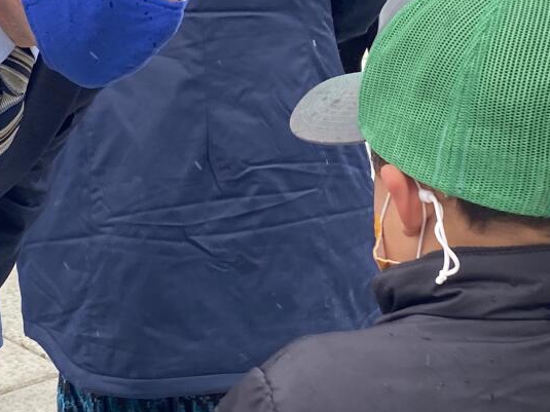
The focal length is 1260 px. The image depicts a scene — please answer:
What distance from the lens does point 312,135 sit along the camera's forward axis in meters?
1.60

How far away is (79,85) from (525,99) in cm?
89

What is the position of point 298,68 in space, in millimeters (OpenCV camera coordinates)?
(47, -277, 2522)

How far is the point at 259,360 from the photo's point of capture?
2547 mm

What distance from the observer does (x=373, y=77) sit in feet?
4.53

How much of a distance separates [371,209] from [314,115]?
3.65ft

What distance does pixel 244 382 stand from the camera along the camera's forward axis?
4.29 feet

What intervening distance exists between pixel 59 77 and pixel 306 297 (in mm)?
821

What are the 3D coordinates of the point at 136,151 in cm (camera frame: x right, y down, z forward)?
(-27, -11, 244)

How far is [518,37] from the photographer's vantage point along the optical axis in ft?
4.18

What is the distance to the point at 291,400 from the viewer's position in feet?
4.14

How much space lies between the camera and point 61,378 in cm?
273

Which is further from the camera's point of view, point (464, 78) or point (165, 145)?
point (165, 145)

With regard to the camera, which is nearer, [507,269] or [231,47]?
[507,269]

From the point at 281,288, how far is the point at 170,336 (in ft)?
0.79

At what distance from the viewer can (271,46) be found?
249cm

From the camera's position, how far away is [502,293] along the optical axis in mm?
1321

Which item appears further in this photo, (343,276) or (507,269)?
(343,276)

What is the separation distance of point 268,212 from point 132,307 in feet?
1.07

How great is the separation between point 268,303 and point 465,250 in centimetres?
121

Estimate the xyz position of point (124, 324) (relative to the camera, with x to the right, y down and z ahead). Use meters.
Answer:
(-0.29, 0.23, 2.49)
